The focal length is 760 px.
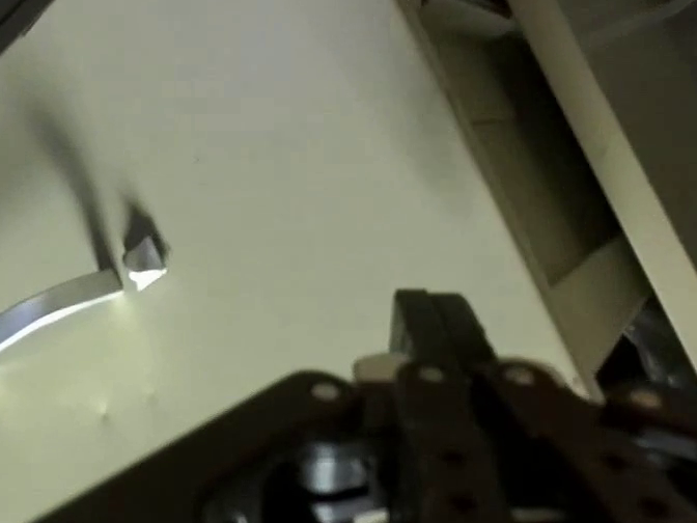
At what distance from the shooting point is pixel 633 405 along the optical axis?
12.4 cm

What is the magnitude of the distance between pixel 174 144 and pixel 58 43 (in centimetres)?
6.0

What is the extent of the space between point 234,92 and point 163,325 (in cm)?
8.4

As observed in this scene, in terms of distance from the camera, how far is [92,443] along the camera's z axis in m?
0.289

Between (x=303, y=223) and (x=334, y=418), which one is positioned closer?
(x=334, y=418)

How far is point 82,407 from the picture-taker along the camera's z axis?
0.287m

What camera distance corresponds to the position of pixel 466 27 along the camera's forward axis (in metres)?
0.267

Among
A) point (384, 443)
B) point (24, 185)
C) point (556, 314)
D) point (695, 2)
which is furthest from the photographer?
point (695, 2)

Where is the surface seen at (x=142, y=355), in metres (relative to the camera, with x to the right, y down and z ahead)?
(-0.073, 0.033, 0.264)

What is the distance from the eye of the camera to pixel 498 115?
27.5cm

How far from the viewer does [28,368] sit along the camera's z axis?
300 mm

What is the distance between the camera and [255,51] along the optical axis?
218mm

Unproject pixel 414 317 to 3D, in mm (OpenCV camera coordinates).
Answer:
(14, 12, 161)

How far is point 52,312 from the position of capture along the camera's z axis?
232mm

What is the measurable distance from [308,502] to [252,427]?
0.060 feet

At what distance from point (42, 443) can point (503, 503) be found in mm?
263

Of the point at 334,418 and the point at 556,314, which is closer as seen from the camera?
the point at 334,418

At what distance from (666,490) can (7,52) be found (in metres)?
0.256

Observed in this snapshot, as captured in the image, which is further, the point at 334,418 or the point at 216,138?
the point at 216,138

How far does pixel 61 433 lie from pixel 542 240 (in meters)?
0.199

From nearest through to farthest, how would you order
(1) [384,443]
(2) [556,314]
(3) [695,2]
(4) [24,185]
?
1. (1) [384,443]
2. (2) [556,314]
3. (4) [24,185]
4. (3) [695,2]

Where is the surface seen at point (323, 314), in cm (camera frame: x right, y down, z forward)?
(-0.8, 1.6, 22.3)

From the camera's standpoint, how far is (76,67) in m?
0.252
